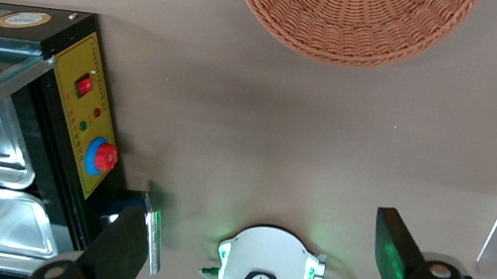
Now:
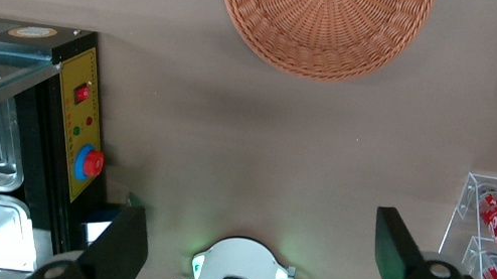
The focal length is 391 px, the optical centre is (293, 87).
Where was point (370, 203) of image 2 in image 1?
[408, 194]
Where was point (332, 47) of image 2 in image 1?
[365, 25]
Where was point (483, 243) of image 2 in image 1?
out of view
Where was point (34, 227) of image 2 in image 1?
[52, 222]
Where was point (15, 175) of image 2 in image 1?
[26, 172]
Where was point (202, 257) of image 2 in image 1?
[229, 245]
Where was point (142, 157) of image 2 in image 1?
[159, 146]
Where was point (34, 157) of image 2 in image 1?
[40, 157]
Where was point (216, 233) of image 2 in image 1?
[242, 220]
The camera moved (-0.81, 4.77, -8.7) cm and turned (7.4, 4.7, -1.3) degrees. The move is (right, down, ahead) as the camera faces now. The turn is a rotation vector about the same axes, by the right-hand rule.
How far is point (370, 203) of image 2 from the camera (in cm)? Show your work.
In image 1: (408, 194)
Lens distortion: small
With the camera's turn undone = (408, 194) rotated by (-7.4, -4.7, 1.3) degrees = (375, 250)
Disparity in y = 250 - 203 = 47 px
Pixels from centre = 250 - 87 = 163 px
Depth = (focal length · move down - pixels from centre · move ahead) / disparity = (391 · 4.77 - 163 · (-8.7)) / 47 = (1865.07 - (-1418.1)) / 47 = 3283.17 / 47 = 69.9 cm
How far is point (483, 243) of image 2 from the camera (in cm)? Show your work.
In image 1: out of view, so can't triangulate
Depth by eye ≈ 62.4 cm
